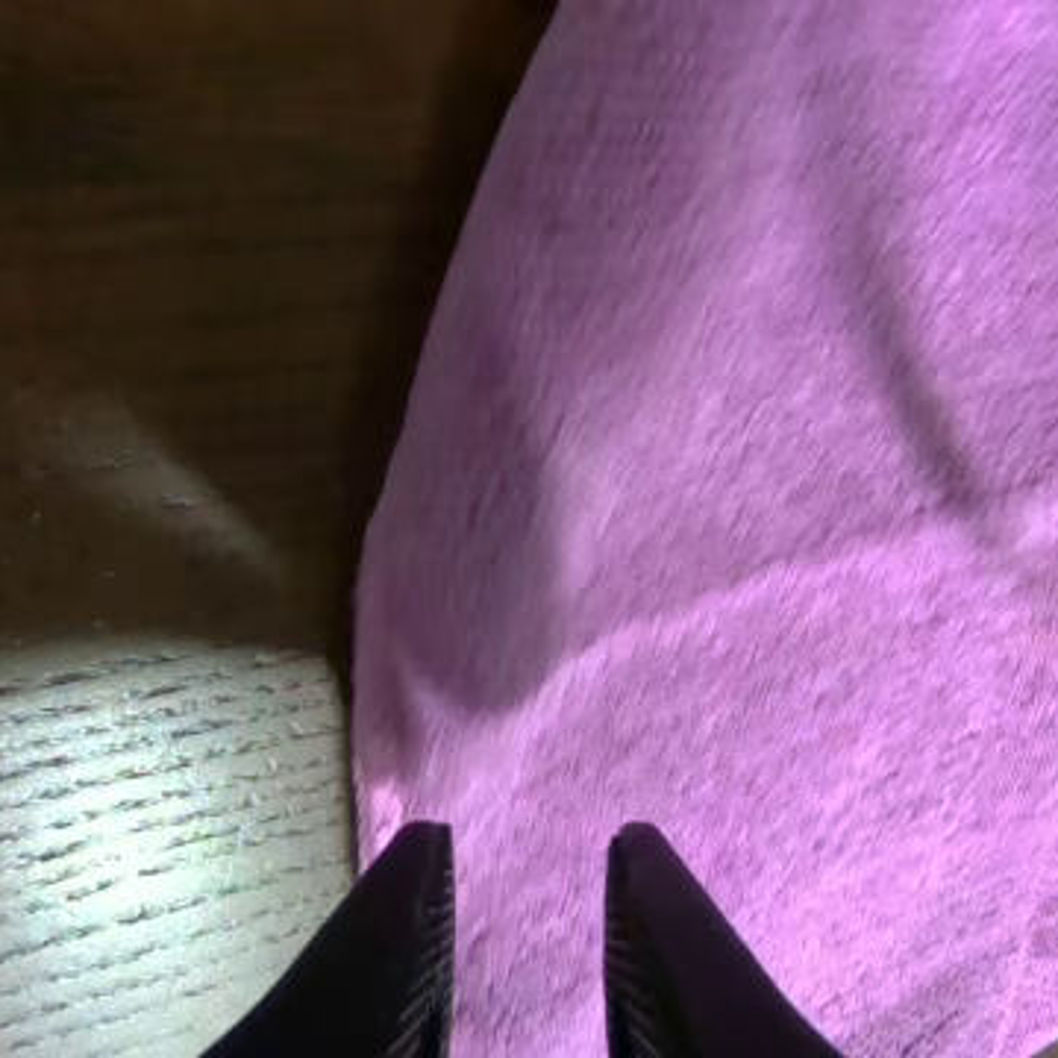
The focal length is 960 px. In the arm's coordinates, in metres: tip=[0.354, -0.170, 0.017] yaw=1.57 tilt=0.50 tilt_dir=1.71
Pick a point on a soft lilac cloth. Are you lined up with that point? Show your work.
Soft lilac cloth: pixel (903, 559)
Spot straight below the gripper: (412, 736)
Offset right in the picture ≈ 0.083 m
Offset up in the picture ≈ 0.006 m
Picture right, in the arm's axes = (cos(yaw), sin(yaw)) = (cos(1.57), sin(1.57)) = (0.001, 1.000)
Picture up, in the arm's axes = (-sin(yaw), cos(yaw)) = (-1.000, 0.001)
Move = offset right · picture right + offset up · picture up = 0.083 · (0.001, 1.000) + 0.006 · (-1.000, 0.001) = (-0.006, 0.083) m
Target = tip + move = (0.354, -0.170) + (-0.006, 0.083) = (0.348, -0.087) m
Length of the move = √((-0.006)² + 0.083²) = 0.083 m
Lined up (within 0.02 m)? 0.083 ≥ 0.02, so no
